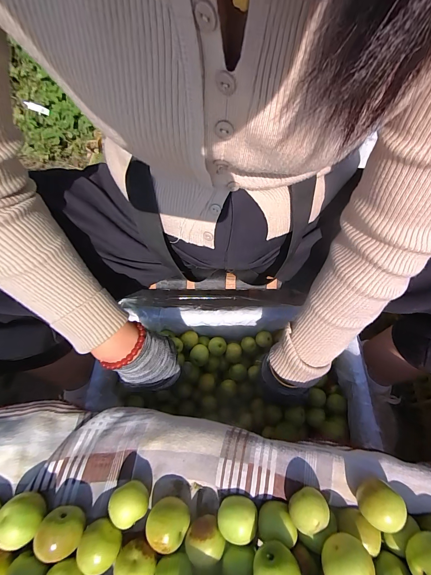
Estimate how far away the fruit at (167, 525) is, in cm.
23.7
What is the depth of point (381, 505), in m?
0.205
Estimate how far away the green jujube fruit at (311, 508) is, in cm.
22.1
